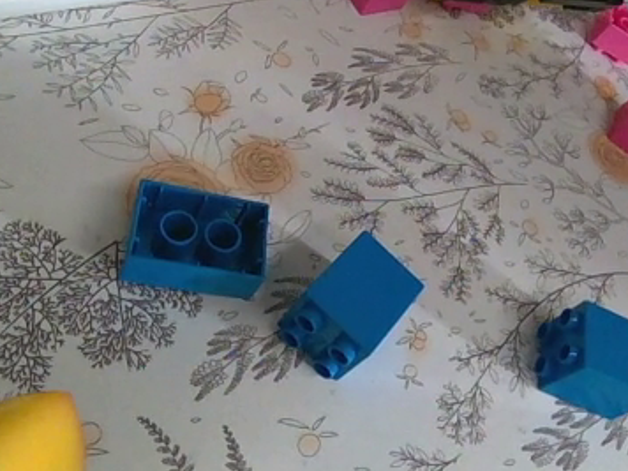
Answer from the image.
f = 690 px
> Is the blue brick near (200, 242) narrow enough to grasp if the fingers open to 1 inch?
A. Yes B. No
B
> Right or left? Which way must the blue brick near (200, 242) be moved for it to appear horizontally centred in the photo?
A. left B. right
B
